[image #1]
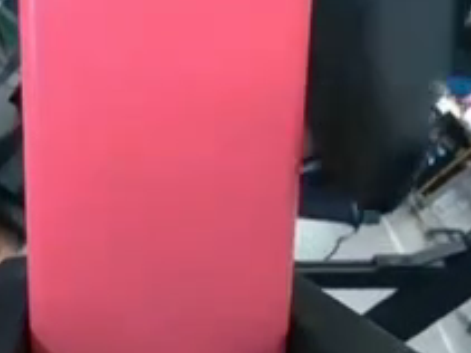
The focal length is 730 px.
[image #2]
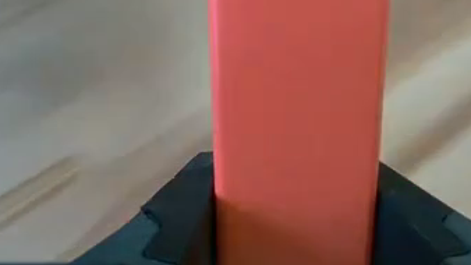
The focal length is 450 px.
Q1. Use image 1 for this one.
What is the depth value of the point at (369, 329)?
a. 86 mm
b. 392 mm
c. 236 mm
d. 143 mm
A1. a. 86 mm

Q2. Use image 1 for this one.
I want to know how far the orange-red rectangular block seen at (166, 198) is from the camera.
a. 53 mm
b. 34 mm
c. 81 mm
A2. c. 81 mm

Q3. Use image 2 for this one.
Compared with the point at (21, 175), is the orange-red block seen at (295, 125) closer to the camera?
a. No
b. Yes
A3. b. Yes

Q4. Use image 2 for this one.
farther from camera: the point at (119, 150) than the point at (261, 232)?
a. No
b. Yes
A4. b. Yes

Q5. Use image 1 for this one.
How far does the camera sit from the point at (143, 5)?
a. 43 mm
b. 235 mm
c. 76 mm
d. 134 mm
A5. c. 76 mm

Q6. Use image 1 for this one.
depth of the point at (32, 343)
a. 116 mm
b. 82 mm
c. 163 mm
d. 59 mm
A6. b. 82 mm

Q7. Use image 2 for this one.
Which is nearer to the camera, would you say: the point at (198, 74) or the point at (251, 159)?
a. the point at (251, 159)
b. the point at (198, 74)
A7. a. the point at (251, 159)

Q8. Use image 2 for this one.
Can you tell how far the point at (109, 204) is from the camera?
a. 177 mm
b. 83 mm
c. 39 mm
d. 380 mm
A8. a. 177 mm

